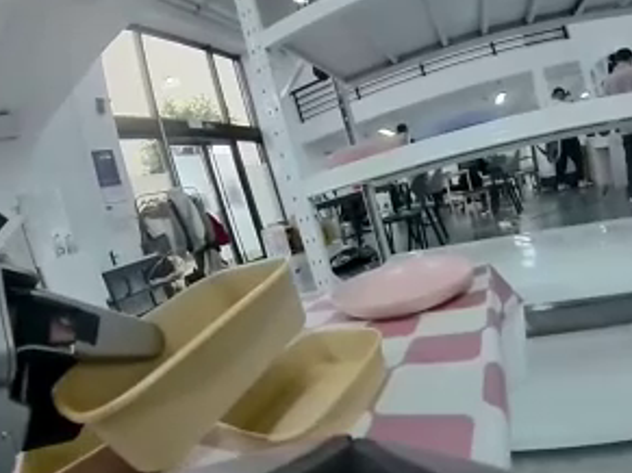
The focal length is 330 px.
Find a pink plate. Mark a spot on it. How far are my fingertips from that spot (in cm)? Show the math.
Where the fingertips would meet: pixel (339, 438), depth ≈ 10.7 cm
Pink plate: pixel (409, 287), depth ≈ 56.4 cm
Forward = object depth − fingertip depth = 56.4 − 10.7 = 45.7 cm
Right of the fingertips ≈ 9.3 cm
Down from the fingertips ≈ -4.7 cm
Distance = √(forward² + right² + down²) = √(45.7² + 9.3² + (-4.7)²) = 46.9 cm
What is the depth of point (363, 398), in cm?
27.9
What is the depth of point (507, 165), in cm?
387.8
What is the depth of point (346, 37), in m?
0.871
